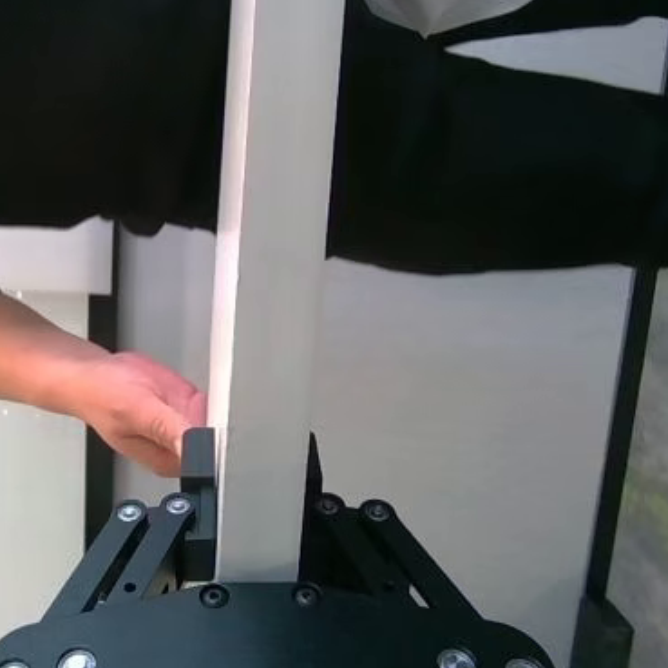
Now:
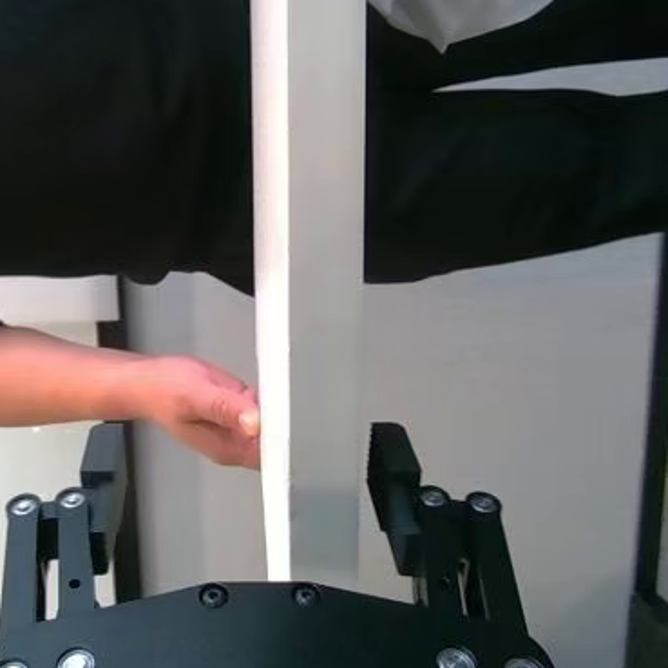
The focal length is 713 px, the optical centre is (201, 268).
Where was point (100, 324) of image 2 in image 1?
[92, 300]
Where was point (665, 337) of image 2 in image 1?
[633, 352]
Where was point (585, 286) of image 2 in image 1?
[562, 297]
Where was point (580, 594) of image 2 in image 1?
[533, 595]
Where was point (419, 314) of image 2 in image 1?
[401, 311]
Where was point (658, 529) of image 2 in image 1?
[611, 536]
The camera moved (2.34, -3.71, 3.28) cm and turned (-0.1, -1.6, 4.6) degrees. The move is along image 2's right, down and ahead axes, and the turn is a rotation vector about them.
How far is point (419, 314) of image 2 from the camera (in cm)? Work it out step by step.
Same point in image 1: (401, 311)
Lens distortion: small
With the camera's turn undone = (401, 311) rotated by (0.1, 1.6, -4.6) degrees = (425, 293)
Disparity in y = 293 - 314 = -21 px
Pixels from centre = 293 - 268 = 25 px
Depth = (focal length · move down - pixels from centre · move ahead) / disparity = (713 · (-3.71) - 25 · 3.28) / (-21) = (-2645.23 - 82) / (-21) = -2727.23 / (-21) = 129.9 cm
